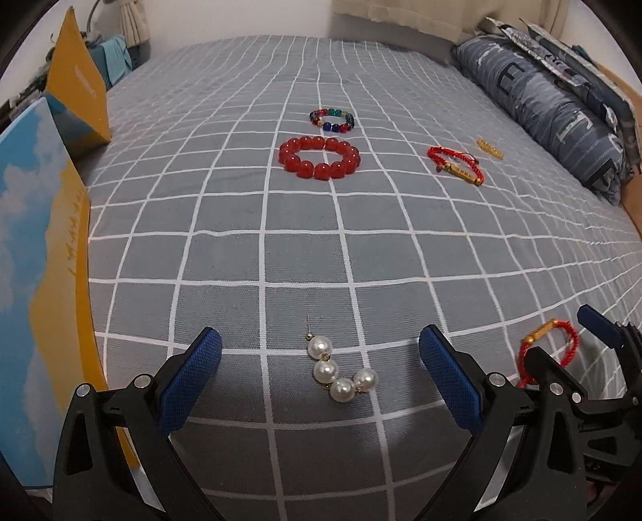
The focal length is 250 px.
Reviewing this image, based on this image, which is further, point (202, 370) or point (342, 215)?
point (342, 215)

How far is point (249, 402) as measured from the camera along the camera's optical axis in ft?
0.314

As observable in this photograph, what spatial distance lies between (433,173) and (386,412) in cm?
20.8

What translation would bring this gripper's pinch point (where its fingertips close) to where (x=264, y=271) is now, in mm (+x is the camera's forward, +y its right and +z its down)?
(6, -30, -30)

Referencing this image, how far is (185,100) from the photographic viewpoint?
339 millimetres

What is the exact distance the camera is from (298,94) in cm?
34.4

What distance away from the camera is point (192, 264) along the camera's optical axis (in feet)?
0.433

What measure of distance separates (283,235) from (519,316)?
0.175 meters

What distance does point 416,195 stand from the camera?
0.605ft

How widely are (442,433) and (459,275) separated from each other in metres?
0.100

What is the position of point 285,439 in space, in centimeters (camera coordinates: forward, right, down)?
(8.8, -1.5, 7.8)

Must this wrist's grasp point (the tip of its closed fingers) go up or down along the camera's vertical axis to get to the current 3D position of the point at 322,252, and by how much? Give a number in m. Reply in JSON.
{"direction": "up", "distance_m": 0.041}

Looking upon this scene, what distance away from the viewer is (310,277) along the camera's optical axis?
0.138 metres

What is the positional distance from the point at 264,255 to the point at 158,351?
8.1 centimetres

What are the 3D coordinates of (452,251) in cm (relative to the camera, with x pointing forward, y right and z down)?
(15.5, 9.4, -0.8)

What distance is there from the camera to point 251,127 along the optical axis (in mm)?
241

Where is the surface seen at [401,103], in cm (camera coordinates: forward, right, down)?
(37.6, 15.5, -30.0)

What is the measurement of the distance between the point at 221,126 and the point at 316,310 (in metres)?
0.245

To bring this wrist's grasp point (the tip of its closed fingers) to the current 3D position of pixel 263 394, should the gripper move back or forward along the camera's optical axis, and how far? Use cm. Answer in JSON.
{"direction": "back", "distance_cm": 3.2}

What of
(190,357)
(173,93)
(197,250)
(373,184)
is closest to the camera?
(190,357)

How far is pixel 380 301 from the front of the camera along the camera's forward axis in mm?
133

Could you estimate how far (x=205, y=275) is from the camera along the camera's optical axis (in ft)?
0.424

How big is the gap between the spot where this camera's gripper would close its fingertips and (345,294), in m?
0.023

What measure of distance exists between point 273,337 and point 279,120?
253 millimetres

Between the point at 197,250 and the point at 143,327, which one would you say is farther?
the point at 197,250

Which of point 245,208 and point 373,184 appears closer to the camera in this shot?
point 245,208

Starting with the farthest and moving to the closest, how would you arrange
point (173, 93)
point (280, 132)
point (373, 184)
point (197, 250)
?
point (173, 93), point (280, 132), point (373, 184), point (197, 250)
